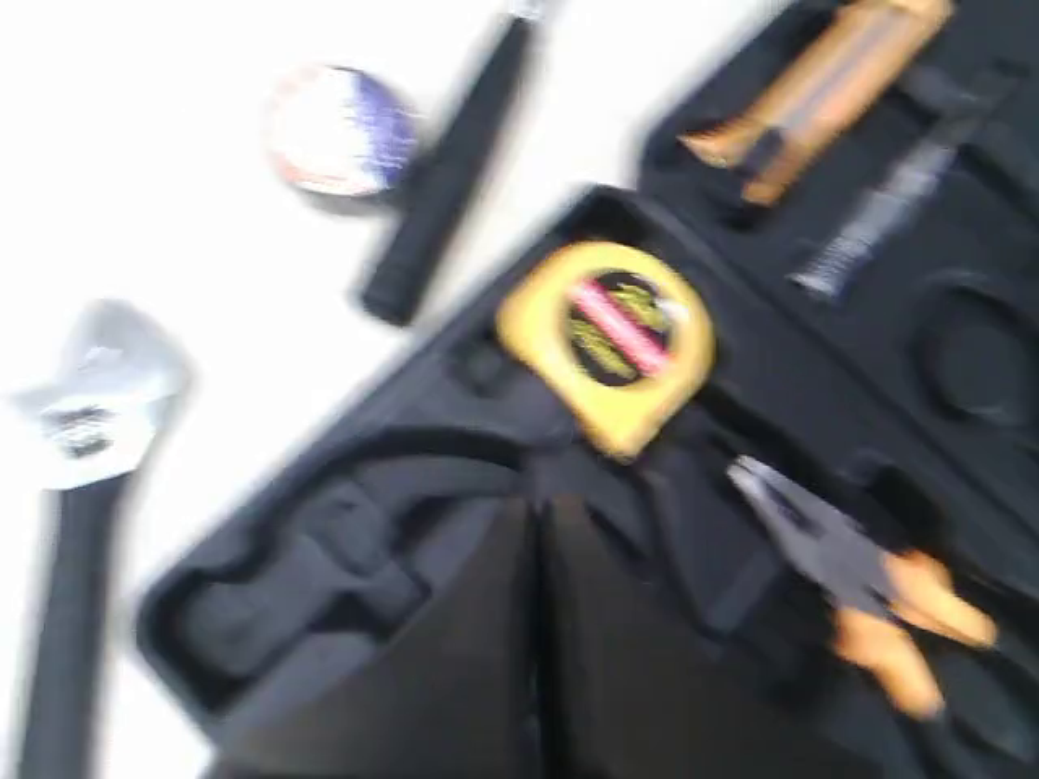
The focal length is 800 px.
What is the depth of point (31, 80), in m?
0.30
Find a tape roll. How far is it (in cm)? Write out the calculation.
Pixel: (338, 127)
Opposite edges: (269, 122), (415, 141)
Size in pixels = √((415 − 269)² + (141 − 122)²) = 147 px
Physical size ≈ 5.6 cm
Distance = focal length × physical size ÷ size in pixels = 800 × 5.6 ÷ 147 = 30.5 cm
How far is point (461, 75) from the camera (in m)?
0.32
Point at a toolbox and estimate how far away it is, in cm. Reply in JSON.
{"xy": [293, 599], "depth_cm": 23.6}
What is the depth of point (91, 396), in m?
0.27
